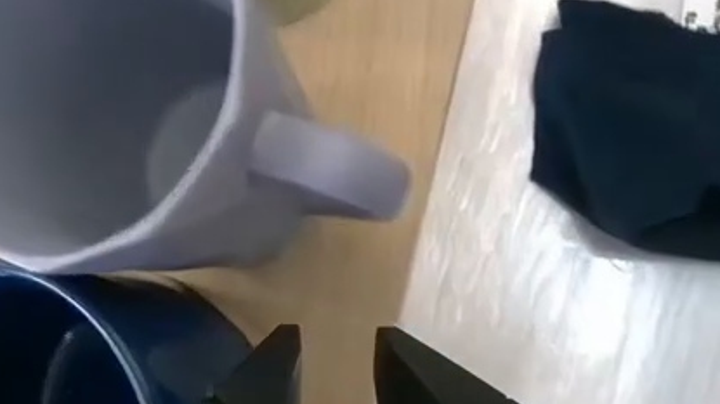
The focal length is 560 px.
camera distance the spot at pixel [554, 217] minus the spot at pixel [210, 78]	15.5cm.
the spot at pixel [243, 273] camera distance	20.3cm.
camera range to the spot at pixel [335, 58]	21.2cm.
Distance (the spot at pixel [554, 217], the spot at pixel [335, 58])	17.9cm.
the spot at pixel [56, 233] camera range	12.8cm.
